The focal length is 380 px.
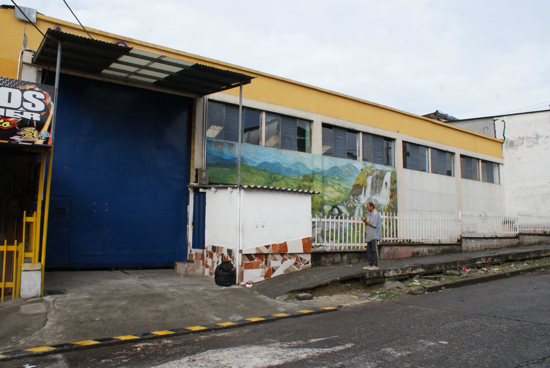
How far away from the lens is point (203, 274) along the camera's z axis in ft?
32.6

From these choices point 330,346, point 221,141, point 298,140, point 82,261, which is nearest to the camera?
point 330,346

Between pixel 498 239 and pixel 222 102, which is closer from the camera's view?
pixel 222 102

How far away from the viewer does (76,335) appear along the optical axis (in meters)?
5.11

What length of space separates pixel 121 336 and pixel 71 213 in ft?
17.3

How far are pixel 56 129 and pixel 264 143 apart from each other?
5.90 m

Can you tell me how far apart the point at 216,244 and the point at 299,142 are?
212 inches

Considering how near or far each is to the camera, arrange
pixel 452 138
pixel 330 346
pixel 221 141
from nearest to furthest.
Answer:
pixel 330 346 < pixel 221 141 < pixel 452 138

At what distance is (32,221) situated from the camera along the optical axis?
273 inches

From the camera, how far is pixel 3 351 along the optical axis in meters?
4.52

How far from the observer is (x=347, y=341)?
4863 millimetres

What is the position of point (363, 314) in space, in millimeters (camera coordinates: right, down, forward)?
(1514, 2242, 6547)

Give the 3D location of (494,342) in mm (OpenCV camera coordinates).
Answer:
(2724, 1960, 4723)

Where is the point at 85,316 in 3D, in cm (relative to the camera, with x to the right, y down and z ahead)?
(-293, 204, 587)

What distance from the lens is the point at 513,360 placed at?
405cm

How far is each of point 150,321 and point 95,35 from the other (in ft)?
24.8

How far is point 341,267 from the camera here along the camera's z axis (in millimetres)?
9883

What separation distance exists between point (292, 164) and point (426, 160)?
8.06 meters

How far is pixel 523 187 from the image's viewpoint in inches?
837

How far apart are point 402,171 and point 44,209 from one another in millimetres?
13609

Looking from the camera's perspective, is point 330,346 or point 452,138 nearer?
point 330,346

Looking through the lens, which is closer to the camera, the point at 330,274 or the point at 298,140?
the point at 330,274

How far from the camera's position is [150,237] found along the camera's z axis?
1024 cm
